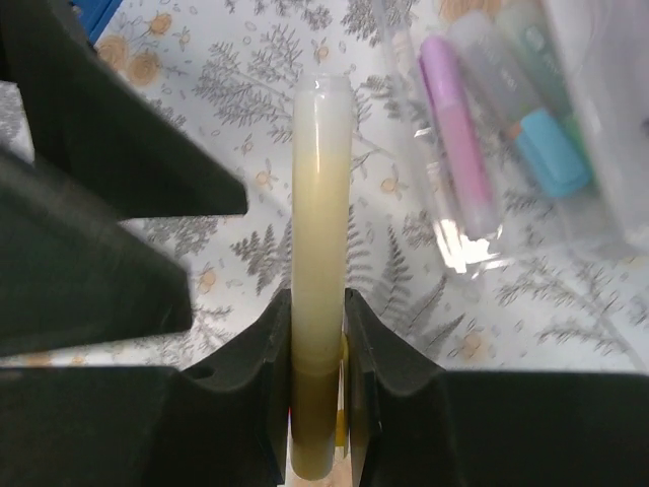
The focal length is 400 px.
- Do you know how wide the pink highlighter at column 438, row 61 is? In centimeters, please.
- 1.7 centimetres
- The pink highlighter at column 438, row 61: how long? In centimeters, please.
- 11.9 centimetres
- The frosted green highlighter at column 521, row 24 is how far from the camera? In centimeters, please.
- 22.3 centimetres
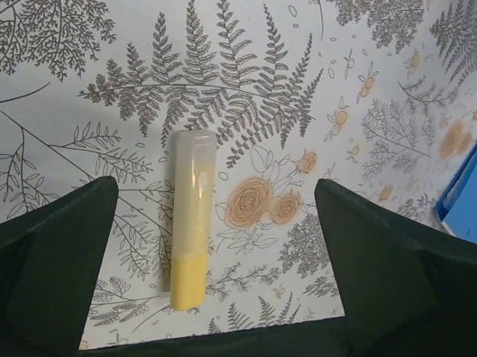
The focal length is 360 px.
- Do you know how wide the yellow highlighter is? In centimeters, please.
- 2.2 centimetres
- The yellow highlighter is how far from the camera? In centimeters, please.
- 19.1 centimetres
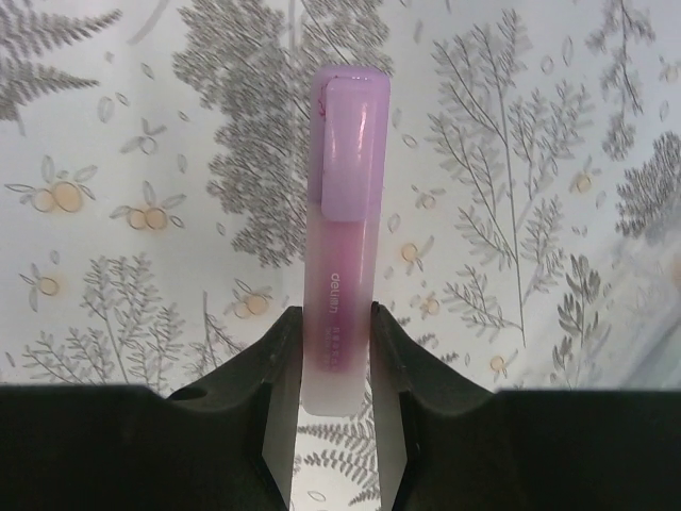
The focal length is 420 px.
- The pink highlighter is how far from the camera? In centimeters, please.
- 11.2 centimetres
